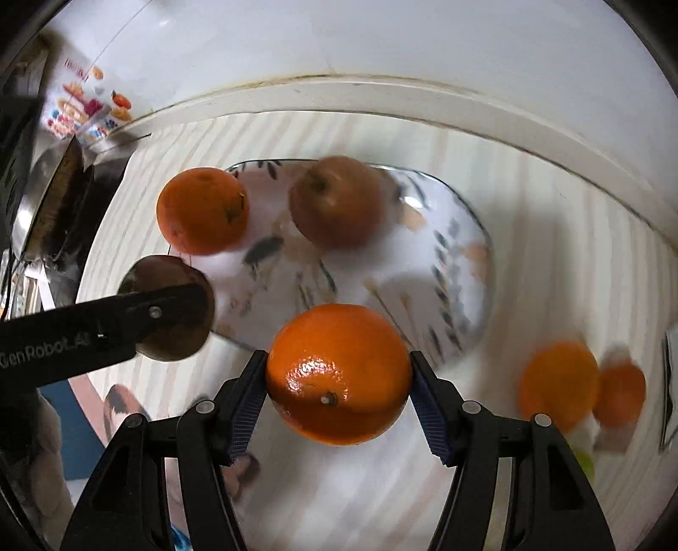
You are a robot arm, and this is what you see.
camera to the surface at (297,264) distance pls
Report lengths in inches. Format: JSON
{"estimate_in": 7.7}

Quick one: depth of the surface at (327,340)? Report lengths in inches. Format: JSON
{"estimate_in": 3.5}

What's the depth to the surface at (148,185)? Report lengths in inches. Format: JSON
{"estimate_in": 11.9}

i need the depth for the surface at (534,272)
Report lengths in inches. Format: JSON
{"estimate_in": 6.2}

